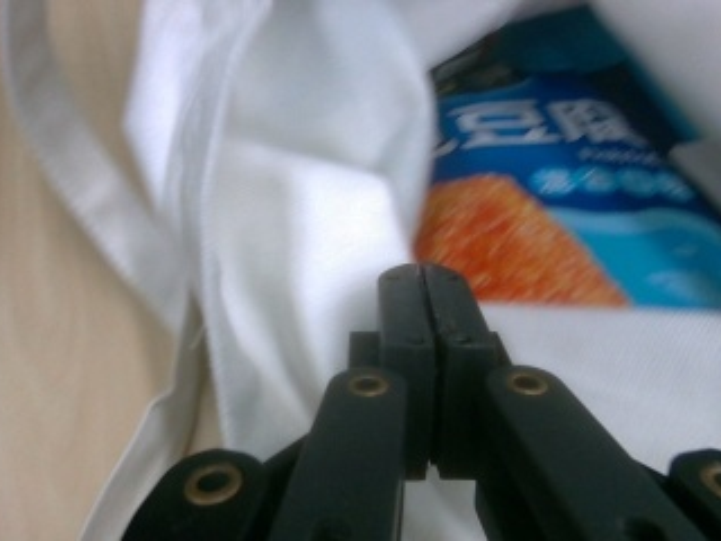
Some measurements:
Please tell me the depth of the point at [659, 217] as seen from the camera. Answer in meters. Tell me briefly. Roughly 0.156 meters from the viewpoint.
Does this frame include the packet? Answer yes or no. yes
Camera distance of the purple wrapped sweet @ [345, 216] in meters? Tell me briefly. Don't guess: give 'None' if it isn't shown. None
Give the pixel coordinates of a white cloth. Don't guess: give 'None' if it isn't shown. [287, 226]
